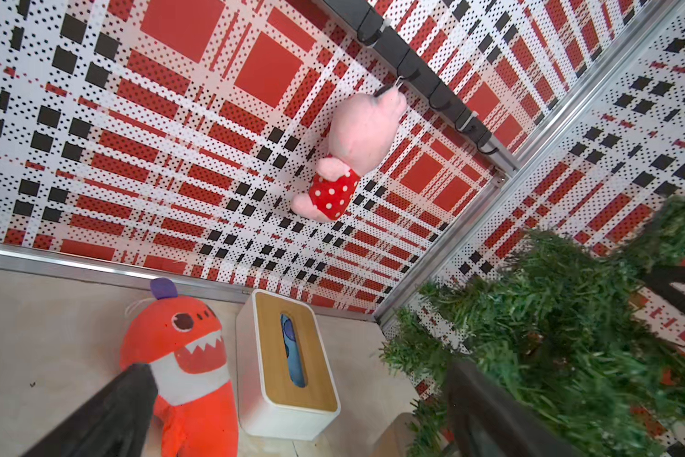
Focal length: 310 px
gripper-frame offset to the pink plush toy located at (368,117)? I need it in inches. -> right 3.4 inches, then up 0.1 inches, then forward 12.8 inches
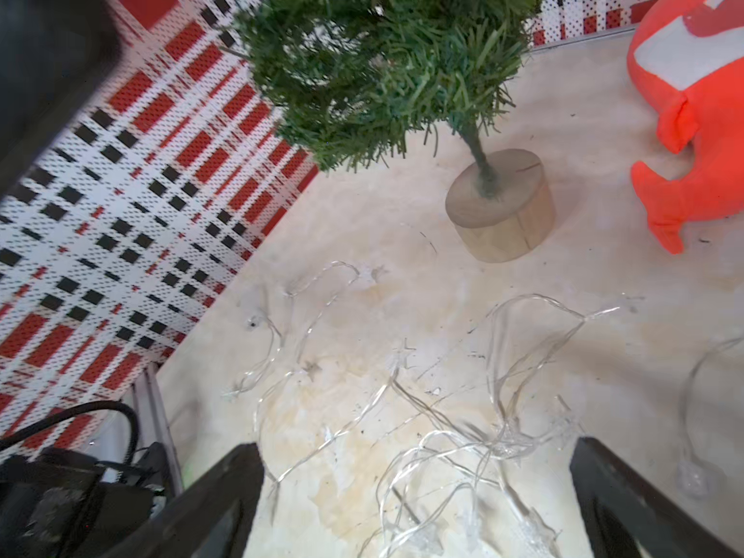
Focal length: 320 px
gripper-frame offset to the orange plush toy? I need it in inches. -> right 8.4 inches, then up 4.1 inches, then forward 7.4 inches
